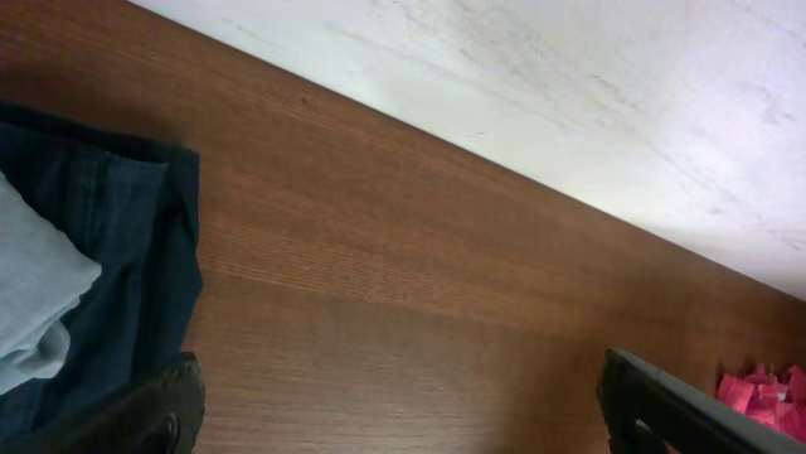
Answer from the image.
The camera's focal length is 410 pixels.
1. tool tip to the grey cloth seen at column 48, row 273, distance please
around 154 millimetres
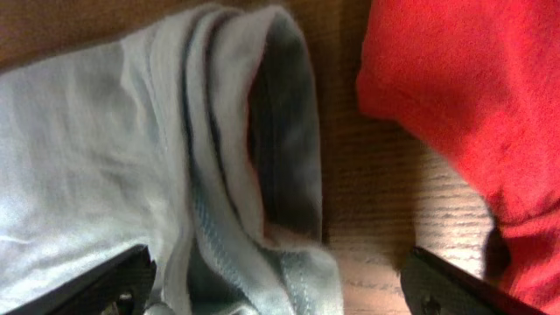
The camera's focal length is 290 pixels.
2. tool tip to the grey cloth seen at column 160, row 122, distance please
around 60 millimetres
